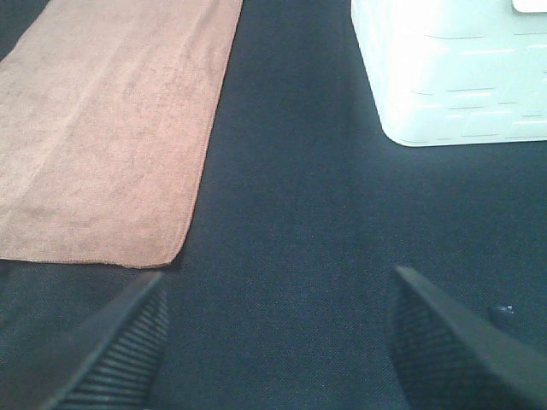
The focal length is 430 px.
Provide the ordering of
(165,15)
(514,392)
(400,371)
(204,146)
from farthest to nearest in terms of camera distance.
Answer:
(165,15), (204,146), (400,371), (514,392)

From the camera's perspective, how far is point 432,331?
92 mm

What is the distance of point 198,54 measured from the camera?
595 mm

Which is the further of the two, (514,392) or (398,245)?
(398,245)

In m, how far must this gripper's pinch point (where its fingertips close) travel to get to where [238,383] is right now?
0.235

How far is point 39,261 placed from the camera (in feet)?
1.288

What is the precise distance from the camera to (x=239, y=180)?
44.9 centimetres

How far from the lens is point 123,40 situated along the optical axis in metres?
0.621

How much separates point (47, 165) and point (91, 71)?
17.0 centimetres

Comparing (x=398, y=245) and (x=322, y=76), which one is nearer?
(x=398, y=245)

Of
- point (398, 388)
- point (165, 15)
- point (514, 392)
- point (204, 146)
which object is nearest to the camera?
point (514, 392)

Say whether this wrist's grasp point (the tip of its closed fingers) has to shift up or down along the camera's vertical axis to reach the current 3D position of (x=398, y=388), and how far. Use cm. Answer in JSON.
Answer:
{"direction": "down", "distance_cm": 11.4}

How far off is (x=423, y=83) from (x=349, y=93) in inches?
5.57

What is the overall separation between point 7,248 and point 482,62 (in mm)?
464

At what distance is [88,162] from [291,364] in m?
0.306

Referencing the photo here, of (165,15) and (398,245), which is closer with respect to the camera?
(398,245)

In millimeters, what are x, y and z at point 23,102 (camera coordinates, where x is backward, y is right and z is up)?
(-540, -313, 111)

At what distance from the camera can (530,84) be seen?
0.402 m

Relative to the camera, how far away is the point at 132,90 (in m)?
0.549

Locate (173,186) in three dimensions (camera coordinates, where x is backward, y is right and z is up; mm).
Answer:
(-446, -104, 4)

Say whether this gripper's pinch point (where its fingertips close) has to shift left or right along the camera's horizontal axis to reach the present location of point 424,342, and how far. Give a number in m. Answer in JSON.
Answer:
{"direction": "right", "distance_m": 0.033}

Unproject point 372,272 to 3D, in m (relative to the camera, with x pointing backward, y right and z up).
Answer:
(-0.377, 0.087, -0.073)

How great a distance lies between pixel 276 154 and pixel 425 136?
0.159m

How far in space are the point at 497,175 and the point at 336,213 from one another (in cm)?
17.3

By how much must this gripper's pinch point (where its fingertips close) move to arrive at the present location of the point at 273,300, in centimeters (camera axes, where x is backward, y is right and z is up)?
(-24.4, 0.0, -6.2)

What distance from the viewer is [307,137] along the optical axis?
0.486 meters

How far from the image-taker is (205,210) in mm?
426
